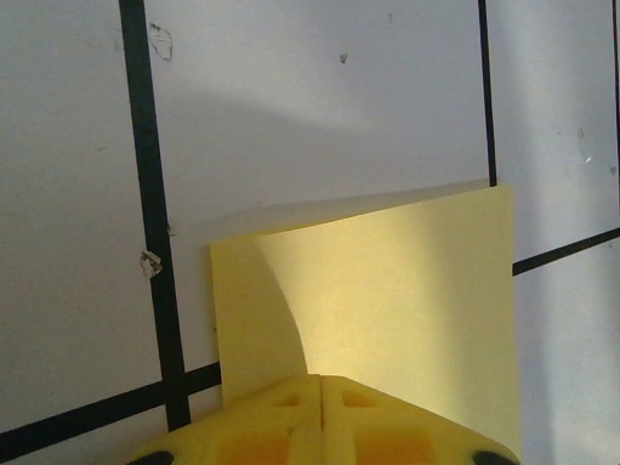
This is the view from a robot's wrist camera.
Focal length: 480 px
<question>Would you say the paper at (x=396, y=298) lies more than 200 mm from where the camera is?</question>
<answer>no</answer>
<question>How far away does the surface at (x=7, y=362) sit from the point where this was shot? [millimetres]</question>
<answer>64 mm</answer>
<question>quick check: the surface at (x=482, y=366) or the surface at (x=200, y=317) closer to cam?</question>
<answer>the surface at (x=200, y=317)</answer>
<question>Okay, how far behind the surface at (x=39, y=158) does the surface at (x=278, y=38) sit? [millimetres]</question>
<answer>25 mm</answer>
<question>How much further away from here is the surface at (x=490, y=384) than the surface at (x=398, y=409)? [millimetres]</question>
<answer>60 mm</answer>
